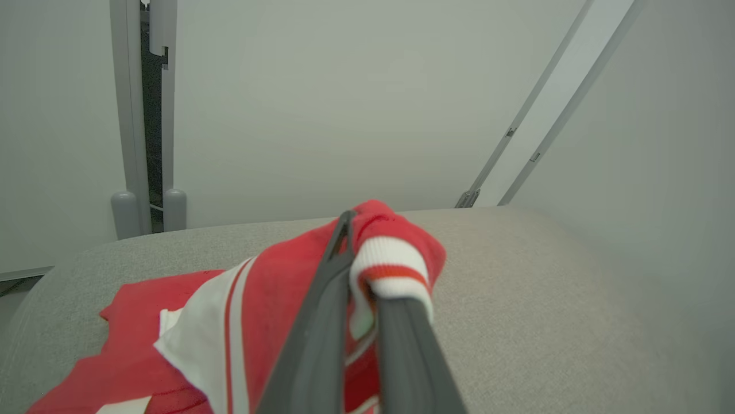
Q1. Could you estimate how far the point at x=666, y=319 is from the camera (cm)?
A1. about 51.7 cm

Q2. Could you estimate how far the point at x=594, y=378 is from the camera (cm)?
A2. about 32.2 cm

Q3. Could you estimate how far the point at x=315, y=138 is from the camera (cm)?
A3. about 60.7 cm

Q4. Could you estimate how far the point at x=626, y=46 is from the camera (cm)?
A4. about 71.5 cm

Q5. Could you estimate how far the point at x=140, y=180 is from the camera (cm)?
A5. about 48.1 cm

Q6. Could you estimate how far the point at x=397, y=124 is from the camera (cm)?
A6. about 70.0 cm

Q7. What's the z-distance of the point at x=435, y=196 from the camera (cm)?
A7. about 102.2 cm

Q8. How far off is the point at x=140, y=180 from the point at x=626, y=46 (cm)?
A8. about 119.7 cm

